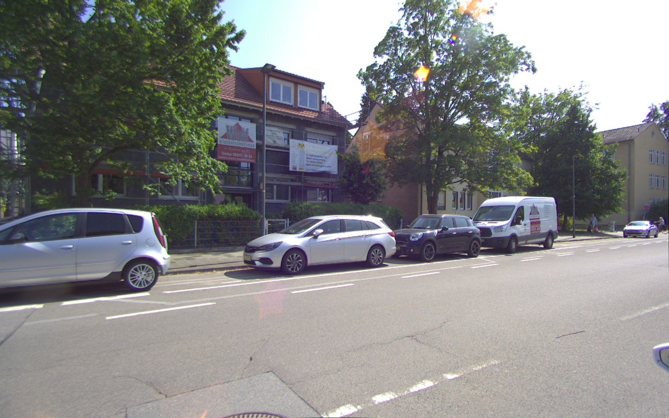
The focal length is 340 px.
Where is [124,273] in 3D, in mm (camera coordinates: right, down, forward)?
(-4004, 1114, 6456)

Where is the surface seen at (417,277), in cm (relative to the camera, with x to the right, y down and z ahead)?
(189, 146, 799)

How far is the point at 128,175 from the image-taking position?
1277 cm

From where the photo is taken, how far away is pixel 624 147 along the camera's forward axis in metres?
51.1

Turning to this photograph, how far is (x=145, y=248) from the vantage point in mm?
6624

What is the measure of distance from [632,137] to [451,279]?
60632 millimetres

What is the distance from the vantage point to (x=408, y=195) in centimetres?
2818

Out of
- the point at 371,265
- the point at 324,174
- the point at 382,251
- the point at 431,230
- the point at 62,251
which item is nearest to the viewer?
the point at 62,251

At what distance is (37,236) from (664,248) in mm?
22158

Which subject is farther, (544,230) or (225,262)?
(544,230)

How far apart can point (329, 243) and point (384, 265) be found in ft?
5.62

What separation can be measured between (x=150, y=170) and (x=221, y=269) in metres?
8.92

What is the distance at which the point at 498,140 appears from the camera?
22.4 m

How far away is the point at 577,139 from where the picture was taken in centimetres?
3358

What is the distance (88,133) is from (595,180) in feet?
132

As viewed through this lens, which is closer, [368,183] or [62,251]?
[62,251]

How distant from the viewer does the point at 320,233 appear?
912cm

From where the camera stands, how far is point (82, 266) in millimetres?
6047

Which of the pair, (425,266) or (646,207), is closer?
(425,266)

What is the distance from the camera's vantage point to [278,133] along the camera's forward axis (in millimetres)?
19154

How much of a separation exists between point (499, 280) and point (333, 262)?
15.0 ft

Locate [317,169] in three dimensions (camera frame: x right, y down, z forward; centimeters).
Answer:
(-121, -254, 2162)

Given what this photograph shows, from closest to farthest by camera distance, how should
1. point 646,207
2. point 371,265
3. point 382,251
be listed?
point 371,265 < point 382,251 < point 646,207
